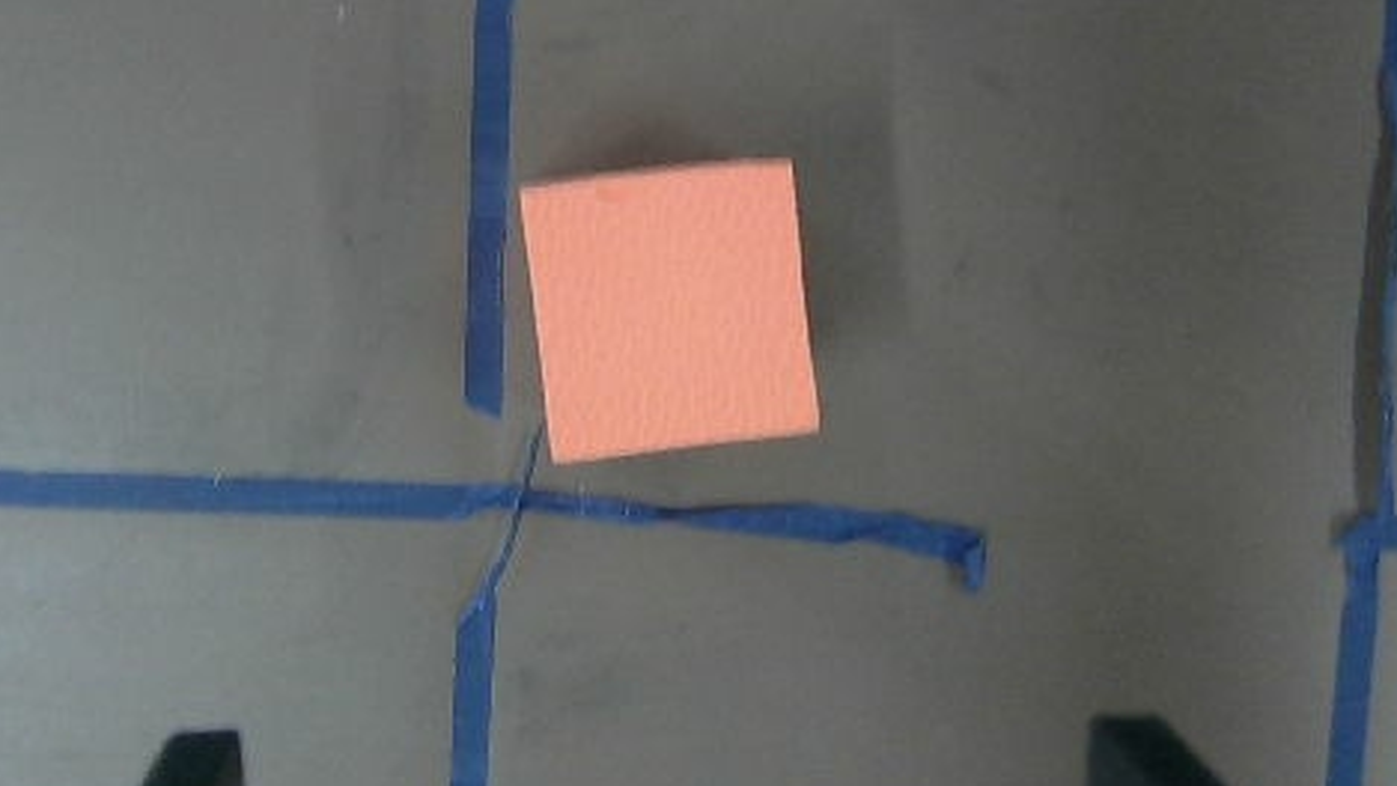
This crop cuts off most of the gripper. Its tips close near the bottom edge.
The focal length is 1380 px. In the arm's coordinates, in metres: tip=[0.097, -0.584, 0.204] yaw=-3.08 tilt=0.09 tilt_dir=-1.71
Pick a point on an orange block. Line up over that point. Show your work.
Orange block: at (662, 269)
Spot straight below the gripper: (594, 469)
Offset right in the image ≈ 0.014 m
Offset up in the image ≈ 0.053 m
Image right, in the arm's axes = (cos(yaw), sin(yaw)) = (cos(-3.08), sin(-3.08)) = (-0.998, -0.062)
Image up, in the arm's axes = (-sin(yaw), cos(yaw)) = (0.062, -0.998)
Move = offset right × image right + offset up × image up = 0.014 × (-0.998, -0.062) + 0.053 × (0.062, -0.998) = (-0.011, -0.054) m
Target = tip + move = (0.097, -0.584) + (-0.011, -0.054) = (0.086, -0.638) m
Length of the move = √((-0.011)² + (-0.054)²) = 0.055 m
Lined up already (within 0.02 m)? 0.055 ≥ 0.02, so no
